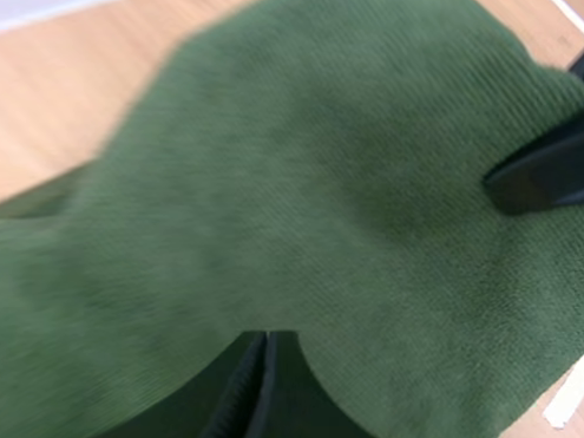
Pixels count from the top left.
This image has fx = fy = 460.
In this image, the depth of pixel <277, 26> is roughly fourteen centimetres.
In this image, the depth of pixel <422, 71> is roughly thirteen centimetres.
In this image, the depth of pixel <514, 100> is roughly thirteen centimetres.
In this image, the depth of pixel <514, 86> is roughly thirteen centimetres.
